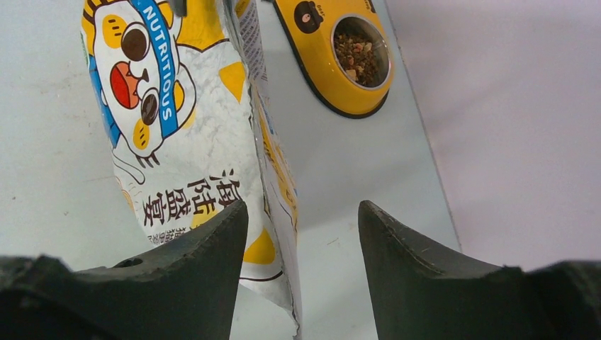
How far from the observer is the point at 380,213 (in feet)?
0.400

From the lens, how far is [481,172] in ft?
1.987

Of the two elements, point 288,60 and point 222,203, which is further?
point 288,60

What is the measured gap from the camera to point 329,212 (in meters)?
0.497

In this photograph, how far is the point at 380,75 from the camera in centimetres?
56.4

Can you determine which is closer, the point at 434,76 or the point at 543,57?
the point at 543,57

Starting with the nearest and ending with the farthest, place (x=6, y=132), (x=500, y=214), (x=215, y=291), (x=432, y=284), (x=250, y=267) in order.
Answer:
(x=432, y=284) → (x=215, y=291) → (x=250, y=267) → (x=6, y=132) → (x=500, y=214)

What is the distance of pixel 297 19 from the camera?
1.625 feet

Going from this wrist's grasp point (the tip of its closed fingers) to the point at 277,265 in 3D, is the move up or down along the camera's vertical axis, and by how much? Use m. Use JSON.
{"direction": "down", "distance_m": 0.036}

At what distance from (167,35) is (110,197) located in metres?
0.232

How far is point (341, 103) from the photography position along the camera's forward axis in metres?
0.529

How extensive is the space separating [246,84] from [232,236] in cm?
8.7

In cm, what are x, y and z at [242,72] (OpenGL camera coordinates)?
(-3.3, 5.3, -16.5)

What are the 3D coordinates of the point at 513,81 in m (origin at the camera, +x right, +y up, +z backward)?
(0.365, 0.155, -0.524)

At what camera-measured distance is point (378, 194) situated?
22.18 inches

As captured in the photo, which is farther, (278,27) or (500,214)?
(500,214)

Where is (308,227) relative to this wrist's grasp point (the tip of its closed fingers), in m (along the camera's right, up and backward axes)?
(0.009, -0.071, -0.324)

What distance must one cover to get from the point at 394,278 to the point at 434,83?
642 mm

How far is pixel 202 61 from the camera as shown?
178 mm

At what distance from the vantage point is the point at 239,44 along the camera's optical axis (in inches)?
6.40

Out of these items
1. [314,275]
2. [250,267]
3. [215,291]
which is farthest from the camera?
[314,275]

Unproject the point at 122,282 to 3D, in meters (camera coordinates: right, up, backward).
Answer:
(-0.029, -0.018, -0.048)

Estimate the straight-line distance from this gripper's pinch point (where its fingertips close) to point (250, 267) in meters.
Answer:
0.056

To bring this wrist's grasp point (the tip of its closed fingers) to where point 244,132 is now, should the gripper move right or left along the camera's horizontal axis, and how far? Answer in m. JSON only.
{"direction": "left", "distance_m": 0.032}

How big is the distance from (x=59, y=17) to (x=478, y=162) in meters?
0.700

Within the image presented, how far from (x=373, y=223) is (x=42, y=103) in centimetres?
38.3

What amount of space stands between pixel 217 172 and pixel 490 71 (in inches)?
22.18
